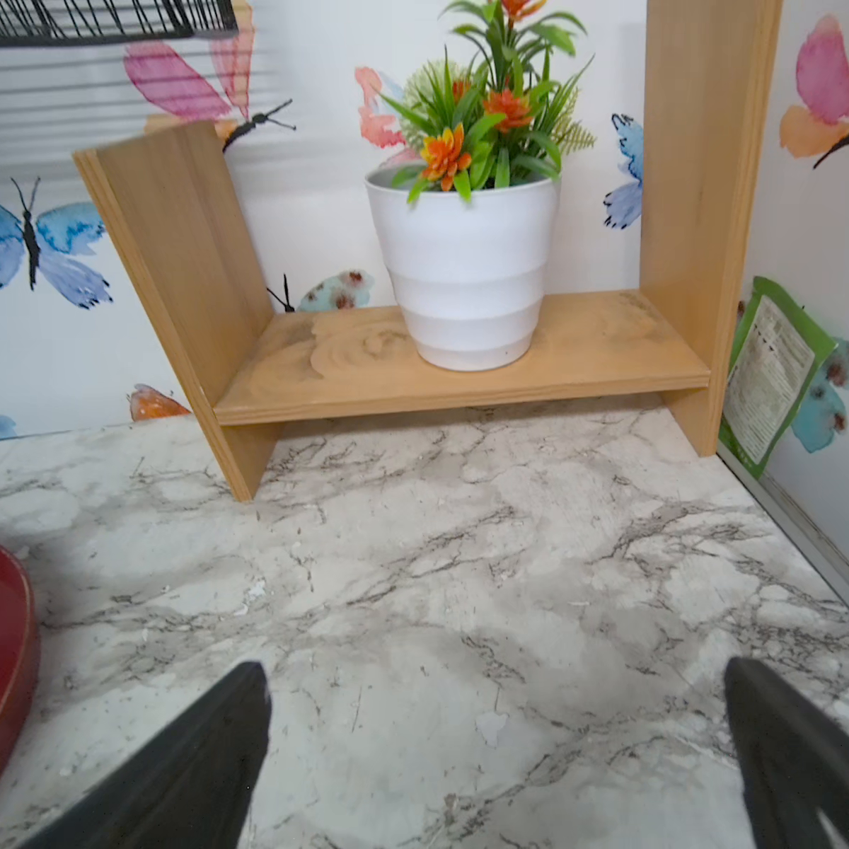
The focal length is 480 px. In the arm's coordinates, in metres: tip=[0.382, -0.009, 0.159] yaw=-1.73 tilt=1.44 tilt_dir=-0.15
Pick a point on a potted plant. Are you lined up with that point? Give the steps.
Potted plant: at (465, 279)
Where the gripper would land, going straight down: below the picture
Error right in the picture ≈ -0.016 m
Error up in the picture ≈ 0.236 m
Picture right, in the arm's axes = (cos(yaw), sin(yaw)) = (cos(-1.73), sin(-1.73)) = (-0.159, -0.987)
Picture up, in the arm's axes = (-sin(yaw), cos(yaw)) = (0.987, -0.159)
Move = error right * picture right + error up * picture up = -0.016 * (-0.159, -0.987) + 0.236 * (0.987, -0.159) = (0.235, -0.022) m
Target = tip + move = (0.382, -0.009) + (0.235, -0.022) = (0.617, -0.031) m
Distance to move = sqrt(0.235^2 + (-0.022)^2) = 0.236 m
Lined up (within 0.02 m)? 0.236 >= 0.02, so no
